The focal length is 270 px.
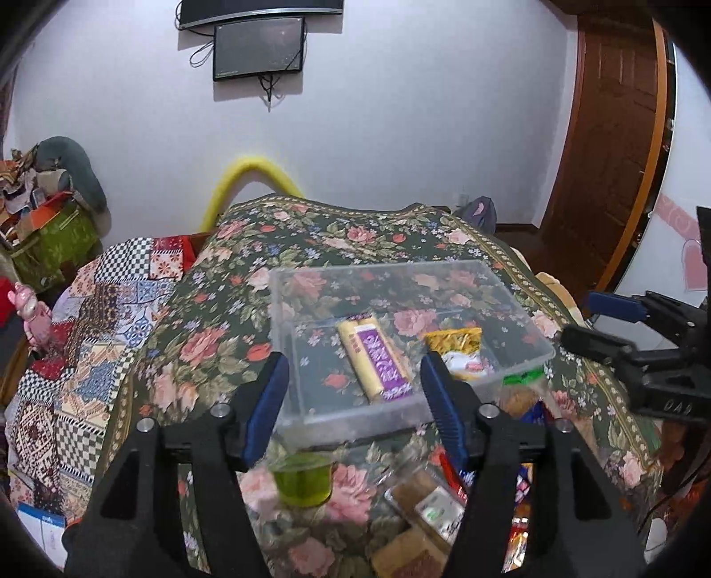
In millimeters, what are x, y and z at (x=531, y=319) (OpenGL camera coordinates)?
(183, -34, -243)

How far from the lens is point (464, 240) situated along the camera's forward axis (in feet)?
1.772

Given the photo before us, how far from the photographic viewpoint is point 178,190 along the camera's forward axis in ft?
3.600

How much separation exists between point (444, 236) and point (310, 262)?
12.08 inches

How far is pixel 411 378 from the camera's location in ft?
0.862

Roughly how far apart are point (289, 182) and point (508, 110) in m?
1.424

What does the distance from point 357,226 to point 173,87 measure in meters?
1.156

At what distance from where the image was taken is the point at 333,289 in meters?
0.293

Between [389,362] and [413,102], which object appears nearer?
[389,362]

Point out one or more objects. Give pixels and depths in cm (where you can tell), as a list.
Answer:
- patchwork quilt (89,338)
- clear plastic bin (525,360)
- green jelly cup (302,483): 15.6 cm

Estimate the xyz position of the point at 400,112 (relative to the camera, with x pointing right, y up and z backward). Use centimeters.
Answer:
(22.6, 89.1, -118.0)

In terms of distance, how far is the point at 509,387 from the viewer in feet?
0.647

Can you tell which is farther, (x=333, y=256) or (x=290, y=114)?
(x=290, y=114)

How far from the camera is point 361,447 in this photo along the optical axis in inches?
8.17

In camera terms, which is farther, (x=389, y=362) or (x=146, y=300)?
(x=146, y=300)

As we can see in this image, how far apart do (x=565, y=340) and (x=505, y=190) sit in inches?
76.98

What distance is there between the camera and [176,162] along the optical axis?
100.8 cm

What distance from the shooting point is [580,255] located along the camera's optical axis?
149.5cm
